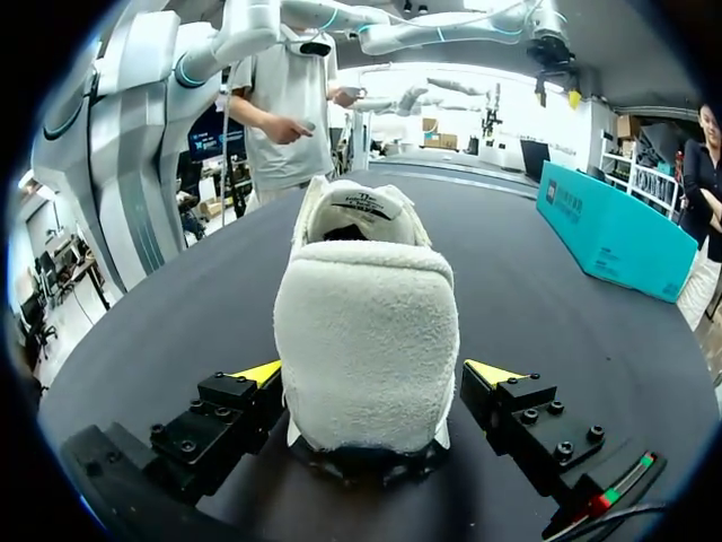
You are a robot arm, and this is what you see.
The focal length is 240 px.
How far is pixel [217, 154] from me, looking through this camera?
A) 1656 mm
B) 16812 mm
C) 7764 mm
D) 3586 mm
A
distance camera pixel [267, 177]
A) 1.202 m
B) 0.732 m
B
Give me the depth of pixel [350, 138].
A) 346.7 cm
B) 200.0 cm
B
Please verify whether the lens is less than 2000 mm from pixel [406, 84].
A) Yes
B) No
A
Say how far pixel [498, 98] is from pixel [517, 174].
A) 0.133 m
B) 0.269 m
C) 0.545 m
C
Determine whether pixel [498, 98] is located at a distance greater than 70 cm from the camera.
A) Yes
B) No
A
